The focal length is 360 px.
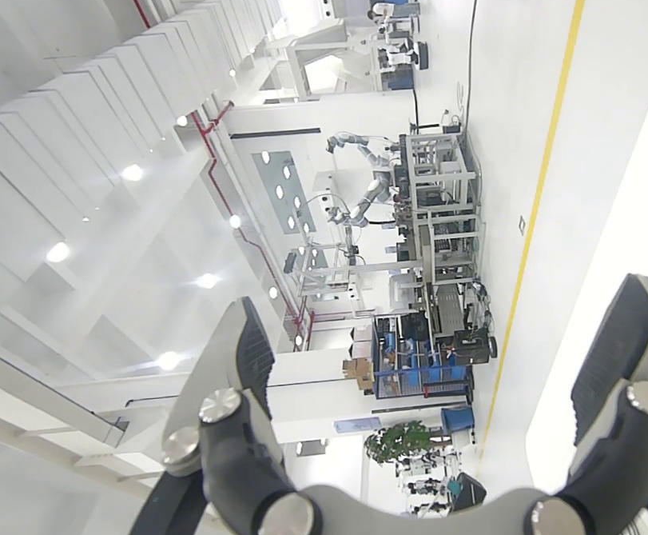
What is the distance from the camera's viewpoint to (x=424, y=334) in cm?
517.5

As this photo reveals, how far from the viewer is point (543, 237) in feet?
6.965

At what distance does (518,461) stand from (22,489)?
5.170 meters

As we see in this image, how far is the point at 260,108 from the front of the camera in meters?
5.838

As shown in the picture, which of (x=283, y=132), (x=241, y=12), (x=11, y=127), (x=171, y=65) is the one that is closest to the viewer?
(x=11, y=127)

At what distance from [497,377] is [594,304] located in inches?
154.06

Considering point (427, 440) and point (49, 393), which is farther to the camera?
point (427, 440)

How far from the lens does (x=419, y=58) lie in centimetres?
468.2

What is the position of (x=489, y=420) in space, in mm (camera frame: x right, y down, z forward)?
(2136, 2001, 4188)

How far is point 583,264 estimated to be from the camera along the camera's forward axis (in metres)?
1.602

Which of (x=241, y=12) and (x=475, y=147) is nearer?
(x=475, y=147)

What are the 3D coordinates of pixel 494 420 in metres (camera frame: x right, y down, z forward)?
(2.079, 1.894, 3.946)

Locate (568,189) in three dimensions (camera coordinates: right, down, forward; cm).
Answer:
(137.8, -44.9, 173.1)

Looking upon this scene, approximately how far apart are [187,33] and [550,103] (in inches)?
161.12

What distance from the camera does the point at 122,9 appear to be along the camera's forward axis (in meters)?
4.645

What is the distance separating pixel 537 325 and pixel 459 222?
202.4 centimetres

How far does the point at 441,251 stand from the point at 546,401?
4102 millimetres

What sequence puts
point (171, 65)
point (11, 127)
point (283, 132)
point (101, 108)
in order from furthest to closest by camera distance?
point (283, 132)
point (171, 65)
point (101, 108)
point (11, 127)

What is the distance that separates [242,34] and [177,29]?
1094mm

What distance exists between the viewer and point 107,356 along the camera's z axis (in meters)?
4.901

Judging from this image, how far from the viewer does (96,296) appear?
4.232 m

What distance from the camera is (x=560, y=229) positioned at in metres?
1.856

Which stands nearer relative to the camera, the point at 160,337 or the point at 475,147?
the point at 475,147
